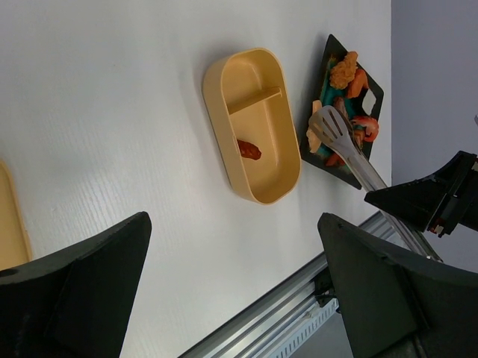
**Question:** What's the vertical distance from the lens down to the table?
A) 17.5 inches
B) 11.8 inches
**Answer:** B)

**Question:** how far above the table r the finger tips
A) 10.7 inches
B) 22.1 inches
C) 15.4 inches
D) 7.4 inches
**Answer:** D)

